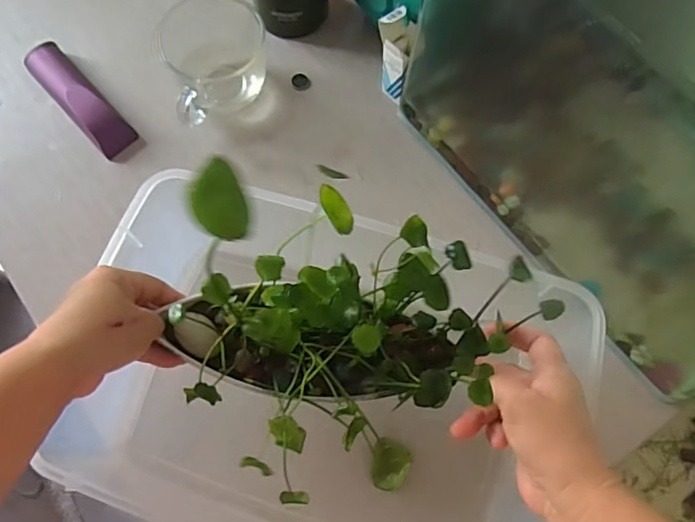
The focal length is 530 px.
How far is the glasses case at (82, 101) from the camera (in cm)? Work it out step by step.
Edge pixels: (33, 48), (127, 151)
True size ~ 15.2 cm
Apparent size = sqrt((127 - 33)**2 + (151 - 48)**2) = 139 px
Depth = focal length * true size / apparent size = 530 * 15.2 / 139 = 58.0 cm
